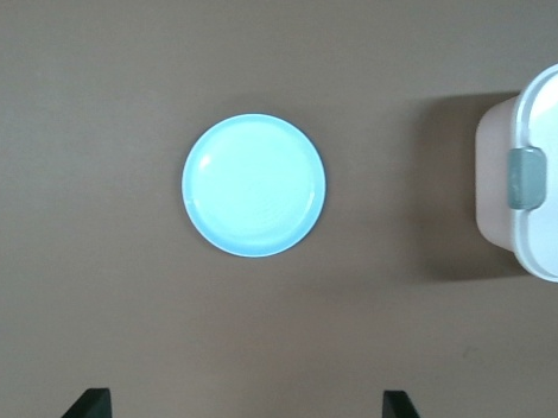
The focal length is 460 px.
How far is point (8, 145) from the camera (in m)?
0.588
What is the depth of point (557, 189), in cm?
49.1
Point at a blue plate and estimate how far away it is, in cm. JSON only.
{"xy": [254, 172], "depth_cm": 61.1}
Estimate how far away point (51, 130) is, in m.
0.589
